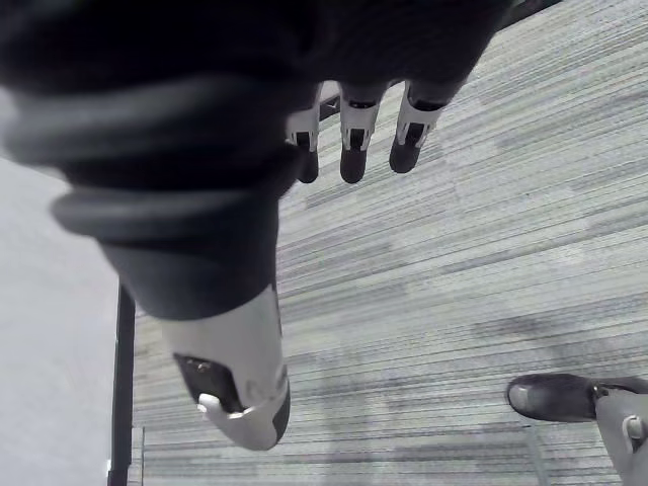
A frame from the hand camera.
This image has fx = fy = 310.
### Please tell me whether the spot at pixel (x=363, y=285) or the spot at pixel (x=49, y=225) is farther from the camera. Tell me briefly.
Farther: the spot at pixel (x=49, y=225)

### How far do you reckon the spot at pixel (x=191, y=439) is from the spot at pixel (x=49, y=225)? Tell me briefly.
Roughly 74.2 cm.

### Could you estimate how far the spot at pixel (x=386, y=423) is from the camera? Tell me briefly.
Around 61.7 cm.

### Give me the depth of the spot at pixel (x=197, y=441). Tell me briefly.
Estimated at 82.3 cm.

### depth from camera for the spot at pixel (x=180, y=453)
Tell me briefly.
Roughly 83.9 cm from the viewpoint.

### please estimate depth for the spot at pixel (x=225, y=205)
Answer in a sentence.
The depth is 6.2 cm.

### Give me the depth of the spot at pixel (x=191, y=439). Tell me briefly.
Estimated at 83.3 cm.

